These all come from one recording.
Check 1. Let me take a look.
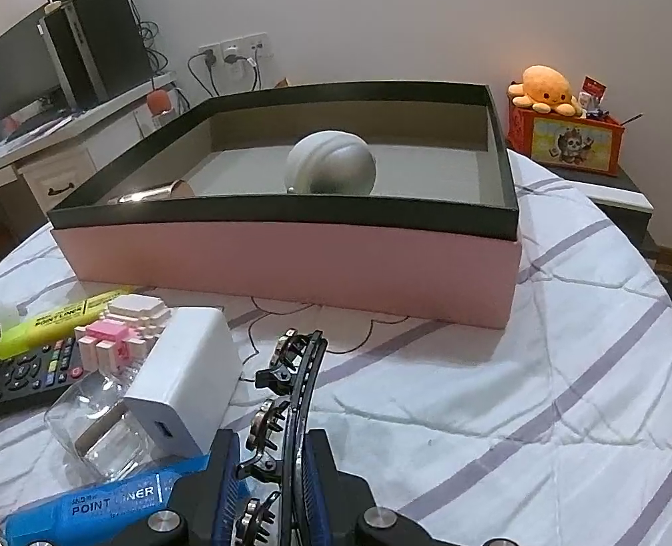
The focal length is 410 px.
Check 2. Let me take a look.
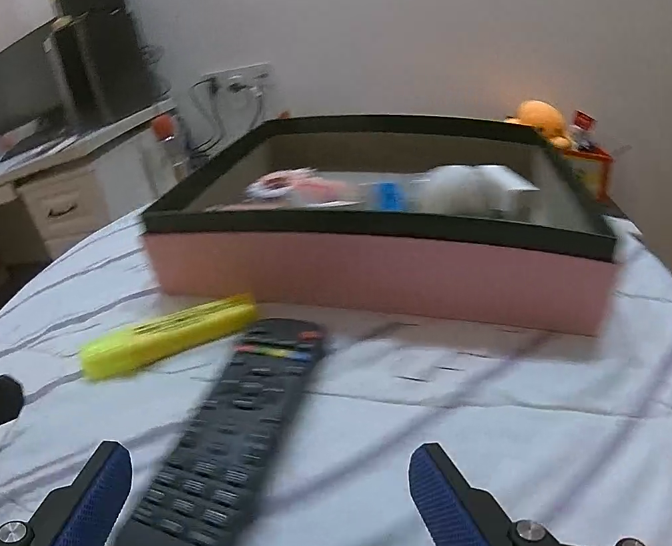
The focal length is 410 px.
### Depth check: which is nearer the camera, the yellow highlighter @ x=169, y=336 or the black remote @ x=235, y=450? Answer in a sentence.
The black remote is the nearer one.

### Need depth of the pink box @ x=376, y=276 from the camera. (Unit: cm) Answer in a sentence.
It's 21.7 centimeters away.

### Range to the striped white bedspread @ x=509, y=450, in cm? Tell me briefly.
Depth: 14.5 centimeters.

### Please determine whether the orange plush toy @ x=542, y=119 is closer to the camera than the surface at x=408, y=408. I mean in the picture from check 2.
No.

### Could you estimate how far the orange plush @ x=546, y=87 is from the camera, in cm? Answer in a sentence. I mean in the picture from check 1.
I'd say 91.4 centimeters.

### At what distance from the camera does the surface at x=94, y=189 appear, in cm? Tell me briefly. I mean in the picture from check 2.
About 92.8 centimeters from the camera.

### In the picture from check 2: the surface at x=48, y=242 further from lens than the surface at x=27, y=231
No.

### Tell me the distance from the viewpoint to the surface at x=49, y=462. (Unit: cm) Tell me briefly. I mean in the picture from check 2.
14.3 centimeters.

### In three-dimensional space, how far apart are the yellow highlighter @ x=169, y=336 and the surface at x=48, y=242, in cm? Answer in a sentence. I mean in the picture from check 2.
I'd say 113.7 centimeters.

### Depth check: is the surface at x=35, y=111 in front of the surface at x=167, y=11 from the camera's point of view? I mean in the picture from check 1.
No.

